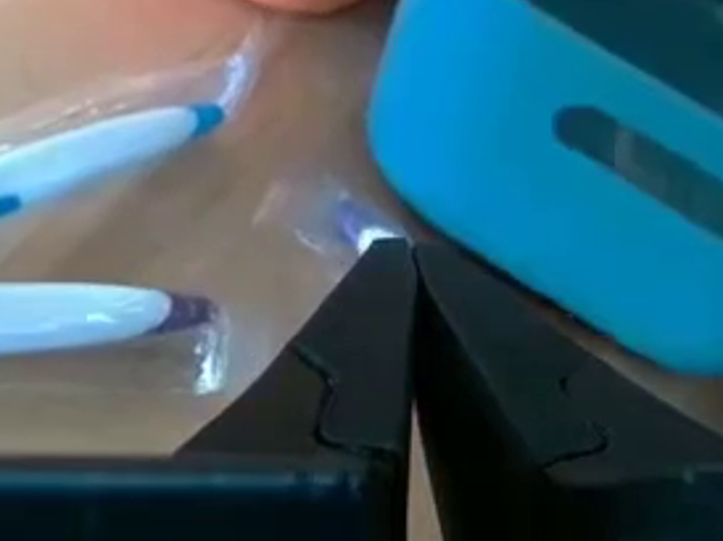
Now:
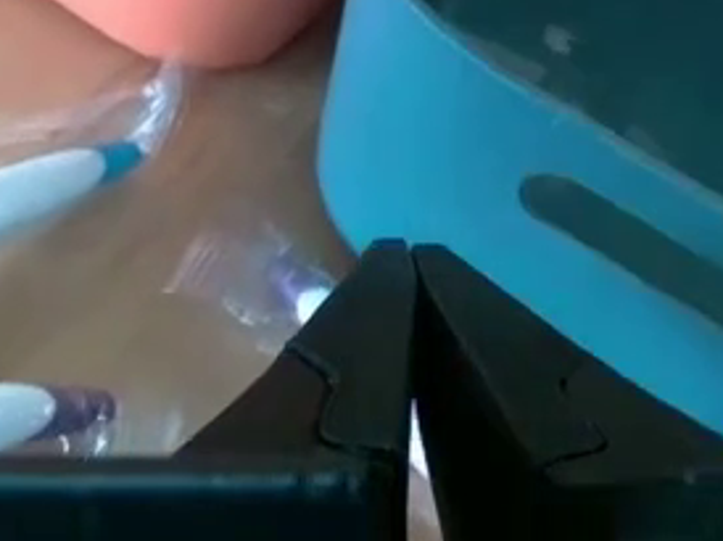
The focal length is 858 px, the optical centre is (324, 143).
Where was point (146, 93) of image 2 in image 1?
[229, 64]
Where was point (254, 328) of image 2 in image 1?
[324, 256]
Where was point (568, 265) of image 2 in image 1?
[589, 193]
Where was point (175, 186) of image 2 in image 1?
[252, 141]
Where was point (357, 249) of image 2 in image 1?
[406, 196]
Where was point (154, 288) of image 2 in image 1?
[240, 221]
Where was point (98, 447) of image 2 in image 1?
[206, 339]
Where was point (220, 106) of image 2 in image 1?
[284, 81]
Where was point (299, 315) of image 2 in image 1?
[360, 246]
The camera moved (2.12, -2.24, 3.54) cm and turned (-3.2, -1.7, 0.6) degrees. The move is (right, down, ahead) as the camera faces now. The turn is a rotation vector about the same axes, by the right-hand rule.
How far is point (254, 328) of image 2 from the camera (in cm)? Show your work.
Match in image 1: (324, 256)
Lens distortion: small
With the camera's turn undone = (324, 256) rotated by (3.2, 1.7, -0.6) degrees = (350, 207)
Disparity in y = 207 - 328 = -121 px
Pixels from centre = 207 - 143 = 64 px
Depth = (focal length * move down - pixels from centre * move ahead) / disparity = (858 * (-2.24) - 64 * 3.54) / (-121) = (-1921.92 - 226.56) / (-121) = -2148.48 / (-121) = 17.8 cm
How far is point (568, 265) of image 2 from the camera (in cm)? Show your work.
Match in image 1: (589, 193)
Lens distortion: small
With the camera's turn undone = (589, 193) rotated by (3.2, 1.7, -0.6) degrees = (617, 142)
Disparity in y = 142 - 265 = -123 px
Pixels from centre = 142 - 143 = -1 px
Depth = (focal length * move down - pixels from centre * move ahead) / disparity = (858 * (-2.24) - (-1) * 3.54) / (-123) = (-1921.92 - (-3.54)) / (-123) = -1918.38 / (-123) = 15.6 cm
